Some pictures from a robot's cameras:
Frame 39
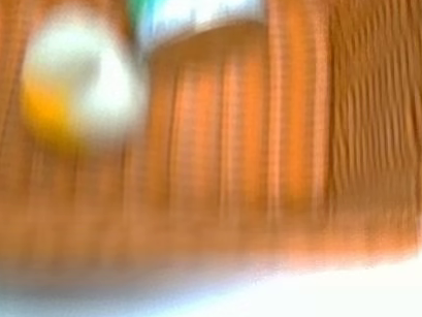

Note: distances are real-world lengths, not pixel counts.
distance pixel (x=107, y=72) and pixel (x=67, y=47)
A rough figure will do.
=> about 22mm
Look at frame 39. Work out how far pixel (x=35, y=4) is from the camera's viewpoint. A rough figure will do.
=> about 374mm
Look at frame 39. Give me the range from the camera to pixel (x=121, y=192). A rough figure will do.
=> about 334mm
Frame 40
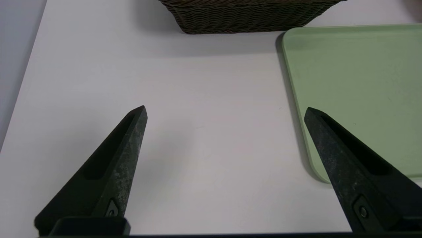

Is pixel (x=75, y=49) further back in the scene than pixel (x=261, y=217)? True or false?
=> true
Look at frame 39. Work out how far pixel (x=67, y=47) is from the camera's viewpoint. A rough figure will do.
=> about 318mm
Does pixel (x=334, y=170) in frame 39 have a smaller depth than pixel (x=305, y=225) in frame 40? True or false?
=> false
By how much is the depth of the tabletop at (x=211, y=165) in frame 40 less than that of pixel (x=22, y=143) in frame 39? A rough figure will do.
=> 51mm
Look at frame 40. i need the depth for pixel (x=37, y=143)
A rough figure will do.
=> about 295mm
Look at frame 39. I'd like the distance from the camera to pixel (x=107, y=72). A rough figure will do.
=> about 316mm
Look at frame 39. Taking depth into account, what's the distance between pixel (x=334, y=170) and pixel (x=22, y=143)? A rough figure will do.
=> about 157mm
